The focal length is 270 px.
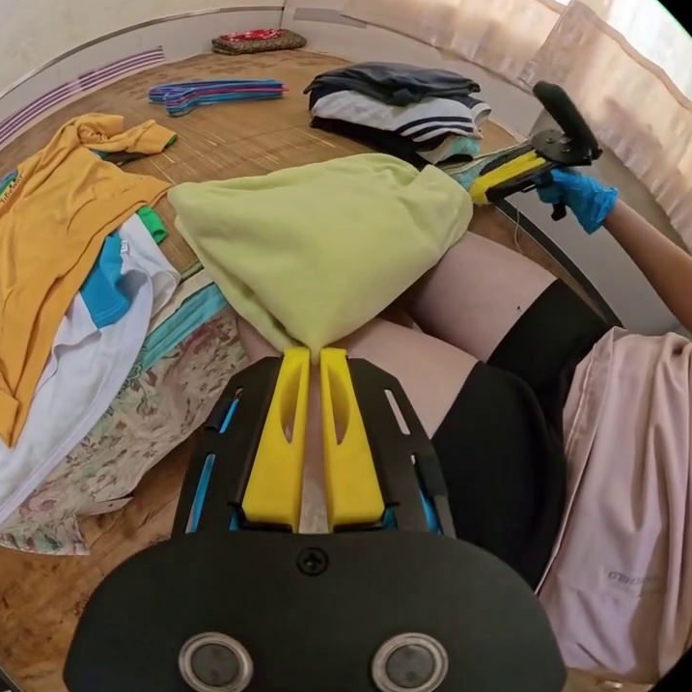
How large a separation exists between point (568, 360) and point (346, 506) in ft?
0.923

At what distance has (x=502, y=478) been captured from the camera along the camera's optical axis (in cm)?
16.1

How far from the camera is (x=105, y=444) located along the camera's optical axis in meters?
0.256

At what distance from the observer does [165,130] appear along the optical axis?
38.8 centimetres

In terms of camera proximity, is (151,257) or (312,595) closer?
(312,595)

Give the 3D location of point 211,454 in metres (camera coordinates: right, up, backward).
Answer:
(-0.040, -0.032, -0.070)

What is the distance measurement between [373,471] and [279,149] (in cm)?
56.7

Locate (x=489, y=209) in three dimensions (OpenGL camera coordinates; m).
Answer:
(0.945, 0.880, -1.512)

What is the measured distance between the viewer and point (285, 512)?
2.36 inches

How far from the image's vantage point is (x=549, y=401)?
0.650ft

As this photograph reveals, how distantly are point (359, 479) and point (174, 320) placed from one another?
0.881 feet

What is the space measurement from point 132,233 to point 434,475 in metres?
0.407

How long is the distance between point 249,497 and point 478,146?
2.887ft

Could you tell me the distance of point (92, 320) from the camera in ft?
0.708

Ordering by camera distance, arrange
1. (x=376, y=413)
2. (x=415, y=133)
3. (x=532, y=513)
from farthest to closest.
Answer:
(x=415, y=133)
(x=532, y=513)
(x=376, y=413)

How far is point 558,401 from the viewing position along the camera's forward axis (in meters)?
0.192

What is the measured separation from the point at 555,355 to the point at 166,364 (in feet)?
1.443

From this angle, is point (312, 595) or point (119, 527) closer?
point (312, 595)

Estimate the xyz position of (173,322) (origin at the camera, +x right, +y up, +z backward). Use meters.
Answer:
(-0.183, 0.026, -0.252)

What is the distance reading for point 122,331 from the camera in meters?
0.225

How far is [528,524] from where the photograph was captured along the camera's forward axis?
13.9cm

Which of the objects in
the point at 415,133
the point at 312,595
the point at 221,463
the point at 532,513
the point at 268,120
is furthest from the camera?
the point at 268,120

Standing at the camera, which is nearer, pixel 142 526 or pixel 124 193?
pixel 124 193
